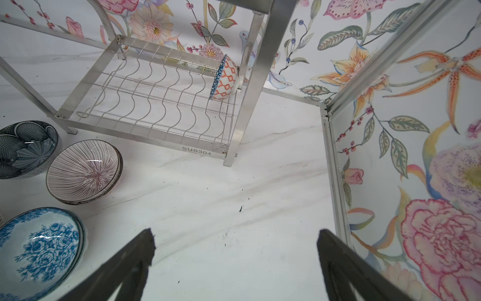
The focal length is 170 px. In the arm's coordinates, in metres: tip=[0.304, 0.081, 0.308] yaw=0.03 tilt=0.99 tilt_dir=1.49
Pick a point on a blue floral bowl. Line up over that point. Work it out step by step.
Blue floral bowl: pixel (42, 237)
Spot straight below the gripper: (208, 243)
Error right in the image ≈ -0.281 m
Error up in the image ≈ 0.007 m
Image right, in the arm's axes = (cos(yaw), sin(yaw)) = (cos(0.03), sin(0.03)) = (1.000, 0.030)
Image up, in the arm's axes = (-sin(yaw), cos(yaw)) = (-0.030, 1.000)
Move = error right · image right + error up · image up = -0.281 · (1.000, 0.030) + 0.007 · (-0.030, 1.000) = (-0.281, -0.001) m
Goal = tip + move = (0.304, 0.081) + (-0.281, -0.001) = (0.023, 0.080) m
Length of the move = √((-0.281)² + (-0.001)²) = 0.281 m
Lined up before the move (within 0.02 m)? 0.281 ≥ 0.02, so no
